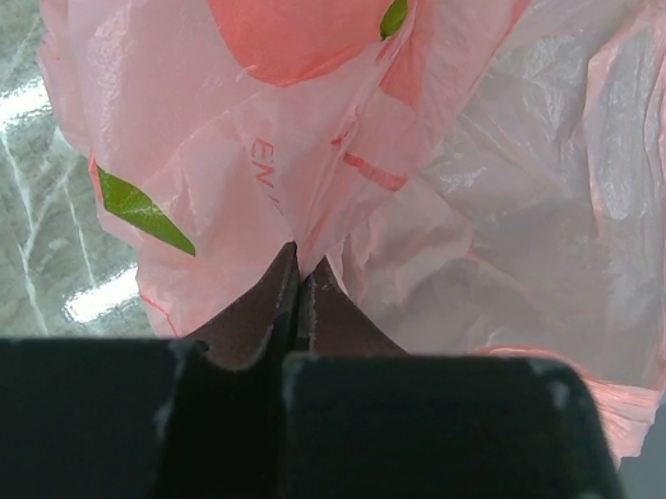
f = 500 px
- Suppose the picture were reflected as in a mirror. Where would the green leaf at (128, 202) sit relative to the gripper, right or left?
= right
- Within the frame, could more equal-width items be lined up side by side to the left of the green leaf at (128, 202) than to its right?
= no
